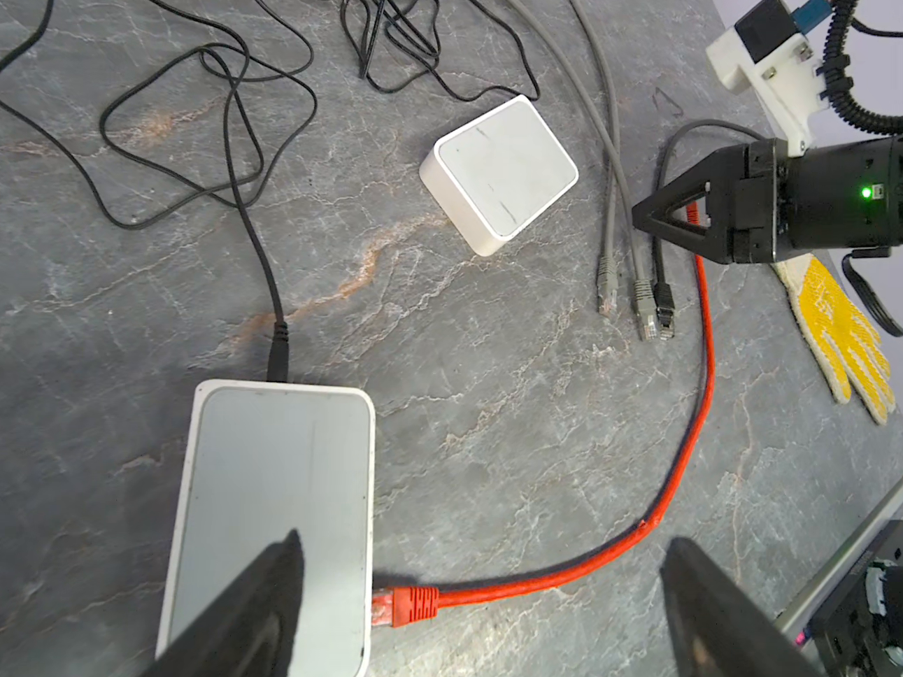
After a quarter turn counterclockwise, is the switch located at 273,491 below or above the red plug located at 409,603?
Below
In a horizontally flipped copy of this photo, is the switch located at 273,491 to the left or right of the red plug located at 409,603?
Right
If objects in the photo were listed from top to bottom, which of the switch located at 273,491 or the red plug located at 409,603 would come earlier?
The switch
